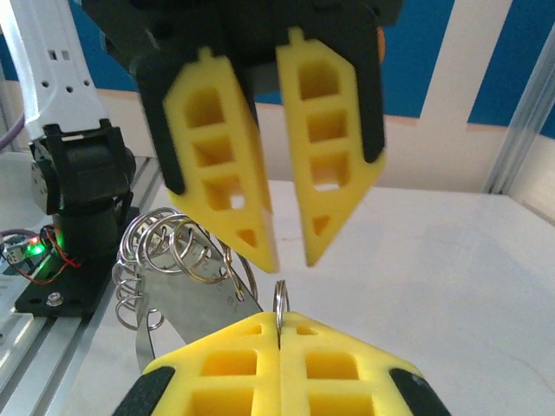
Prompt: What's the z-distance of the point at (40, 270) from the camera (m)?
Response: It's 0.348 m away.

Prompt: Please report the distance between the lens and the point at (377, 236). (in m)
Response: 0.512 m, roughly.

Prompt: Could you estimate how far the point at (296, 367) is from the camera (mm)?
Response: Depth: 64 mm.

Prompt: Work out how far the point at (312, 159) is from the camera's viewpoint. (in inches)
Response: Its depth is about 3.6 in.

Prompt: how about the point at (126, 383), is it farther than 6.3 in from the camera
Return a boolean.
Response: True

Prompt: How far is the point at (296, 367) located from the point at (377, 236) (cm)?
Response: Estimated: 47.2 cm.

